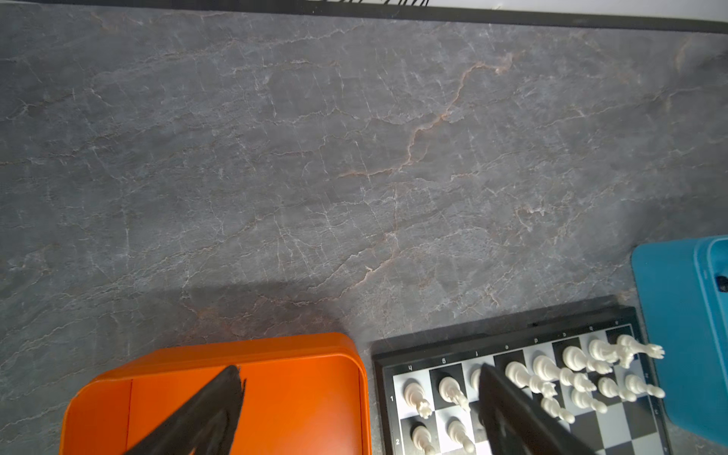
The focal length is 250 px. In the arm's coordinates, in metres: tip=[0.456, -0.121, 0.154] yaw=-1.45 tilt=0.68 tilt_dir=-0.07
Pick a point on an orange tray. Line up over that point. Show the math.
Orange tray: at (304, 413)
Spot straight below the gripper: (336, 323)
Error right in the image ≈ -0.025 m
Error up in the image ≈ -0.068 m
Image right, in the arm's axes = (cos(yaw), sin(yaw)) = (cos(-1.45), sin(-1.45)) = (0.121, -0.993)
Image up, in the arm's axes = (-sin(yaw), cos(yaw)) = (0.993, 0.121)
Move = error right * image right + error up * image up = -0.025 * (0.121, -0.993) + (-0.068) * (0.993, 0.121) = (-0.071, 0.017) m
Goal = tip + move = (0.456, -0.121) + (-0.071, 0.017) = (0.385, -0.104) m
Length of the move = sqrt((-0.071)^2 + 0.017^2) = 0.073 m
Already lined up (within 0.02 m)? 0.073 >= 0.02, so no
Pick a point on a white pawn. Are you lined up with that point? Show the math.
White pawn: at (415, 400)
Spot straight below the gripper: (336, 323)
Error right in the image ≈ 0.064 m
Error up in the image ≈ -0.054 m
Image right, in the arm's axes = (cos(yaw), sin(yaw)) = (cos(-1.45), sin(-1.45)) = (0.121, -0.993)
Image up, in the arm's axes = (-sin(yaw), cos(yaw)) = (0.993, 0.121)
Move = error right * image right + error up * image up = 0.064 * (0.121, -0.993) + (-0.054) * (0.993, 0.121) = (-0.046, -0.070) m
Goal = tip + move = (0.456, -0.121) + (-0.046, -0.070) = (0.410, -0.191) m
Length of the move = sqrt((-0.046)^2 + (-0.070)^2) = 0.084 m
Lined up (within 0.02 m)? 0.084 >= 0.02, so no
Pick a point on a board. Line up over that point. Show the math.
Board: at (623, 432)
Spot straight below the gripper: (336, 323)
Error right in the image ≈ 0.272 m
Error up in the image ≈ -0.098 m
Image right, in the arm's axes = (cos(yaw), sin(yaw)) = (cos(-1.45), sin(-1.45)) = (0.121, -0.993)
Image up, in the arm's axes = (-sin(yaw), cos(yaw)) = (0.993, 0.121)
Move = error right * image right + error up * image up = 0.272 * (0.121, -0.993) + (-0.098) * (0.993, 0.121) = (-0.064, -0.282) m
Goal = tip + move = (0.456, -0.121) + (-0.064, -0.282) = (0.392, -0.403) m
Length of the move = sqrt((-0.064)^2 + (-0.282)^2) = 0.289 m
Already lined up (within 0.02 m)? 0.289 >= 0.02, so no
